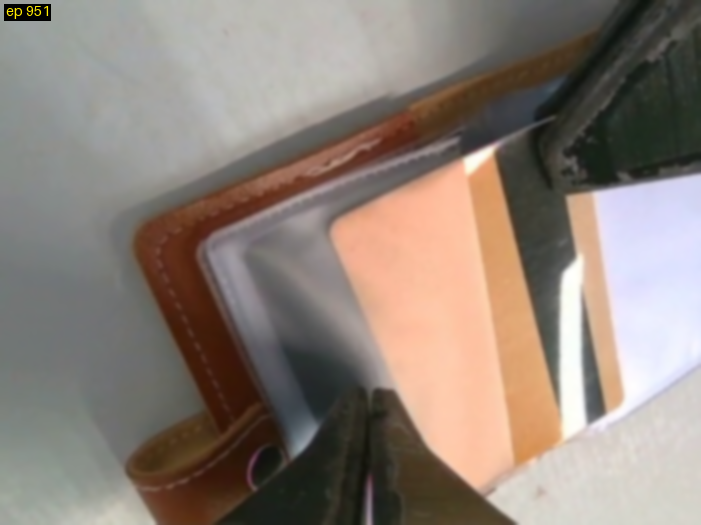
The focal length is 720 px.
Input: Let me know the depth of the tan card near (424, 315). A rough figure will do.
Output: 15 centimeters
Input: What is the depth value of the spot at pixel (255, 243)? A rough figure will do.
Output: 13 centimeters
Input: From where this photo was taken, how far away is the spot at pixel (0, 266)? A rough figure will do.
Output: 12 centimeters
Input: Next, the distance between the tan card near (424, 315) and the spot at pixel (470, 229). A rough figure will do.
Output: 2 centimeters
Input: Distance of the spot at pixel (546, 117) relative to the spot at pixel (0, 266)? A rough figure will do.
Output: 10 centimeters
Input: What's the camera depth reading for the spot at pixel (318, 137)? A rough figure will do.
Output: 14 centimeters
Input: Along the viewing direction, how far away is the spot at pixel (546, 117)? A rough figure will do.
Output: 15 centimeters
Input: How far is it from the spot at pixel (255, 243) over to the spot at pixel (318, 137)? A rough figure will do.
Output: 2 centimeters
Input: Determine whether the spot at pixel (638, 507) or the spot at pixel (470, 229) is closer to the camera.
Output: the spot at pixel (470, 229)
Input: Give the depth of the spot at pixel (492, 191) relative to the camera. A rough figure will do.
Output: 15 centimeters
